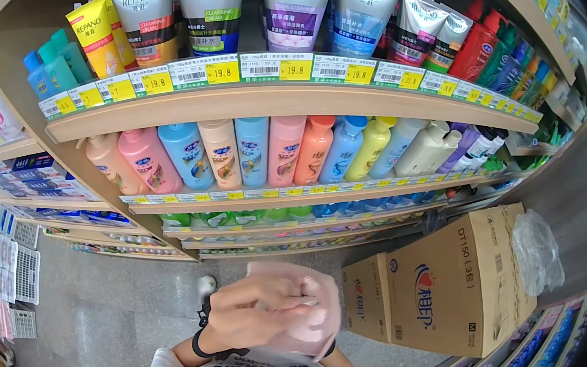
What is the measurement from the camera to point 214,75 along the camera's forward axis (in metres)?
0.22

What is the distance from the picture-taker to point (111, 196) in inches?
17.31

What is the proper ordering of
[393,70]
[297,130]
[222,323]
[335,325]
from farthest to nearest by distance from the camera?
1. [297,130]
2. [393,70]
3. [335,325]
4. [222,323]

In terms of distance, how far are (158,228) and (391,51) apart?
2.600 ft

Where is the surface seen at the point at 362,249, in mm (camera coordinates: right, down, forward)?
(472, 443, 1471)

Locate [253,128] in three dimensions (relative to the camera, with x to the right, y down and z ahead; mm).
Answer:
(-65, -91, 367)

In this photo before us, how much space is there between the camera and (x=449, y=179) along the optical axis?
626 millimetres

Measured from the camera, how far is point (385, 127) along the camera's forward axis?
42.7 centimetres

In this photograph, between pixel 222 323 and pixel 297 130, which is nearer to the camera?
pixel 222 323

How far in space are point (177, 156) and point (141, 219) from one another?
1.085ft

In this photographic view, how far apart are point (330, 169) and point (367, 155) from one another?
0.284ft

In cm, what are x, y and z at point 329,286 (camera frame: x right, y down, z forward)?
(3.6, 10.1, 20.7)

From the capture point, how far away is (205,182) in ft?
1.66

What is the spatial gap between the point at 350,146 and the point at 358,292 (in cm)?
98.3

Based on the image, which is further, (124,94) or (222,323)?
(124,94)

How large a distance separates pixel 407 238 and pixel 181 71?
163.6cm

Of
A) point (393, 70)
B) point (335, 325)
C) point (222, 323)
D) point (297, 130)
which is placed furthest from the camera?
point (297, 130)

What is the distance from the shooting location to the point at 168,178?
1.473ft

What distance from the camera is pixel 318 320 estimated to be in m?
0.20

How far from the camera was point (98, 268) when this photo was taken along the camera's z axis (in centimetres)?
111.2

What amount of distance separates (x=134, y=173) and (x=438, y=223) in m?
1.38

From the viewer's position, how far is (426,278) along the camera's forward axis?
0.65 metres

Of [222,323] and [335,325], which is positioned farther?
[335,325]
